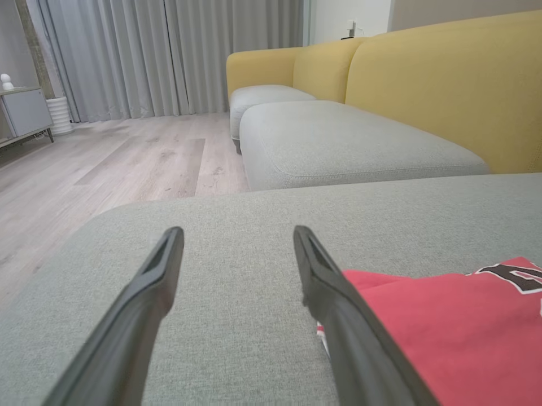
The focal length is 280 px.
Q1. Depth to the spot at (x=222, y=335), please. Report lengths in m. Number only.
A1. 0.217

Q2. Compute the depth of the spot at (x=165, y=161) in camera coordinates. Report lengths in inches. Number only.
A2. 70.5

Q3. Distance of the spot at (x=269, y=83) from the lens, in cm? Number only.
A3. 277.6

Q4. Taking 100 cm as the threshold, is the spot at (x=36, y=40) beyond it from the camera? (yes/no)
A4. yes

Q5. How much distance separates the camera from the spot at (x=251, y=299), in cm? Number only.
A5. 25.0

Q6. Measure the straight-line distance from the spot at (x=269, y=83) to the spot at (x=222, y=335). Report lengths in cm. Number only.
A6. 286.4

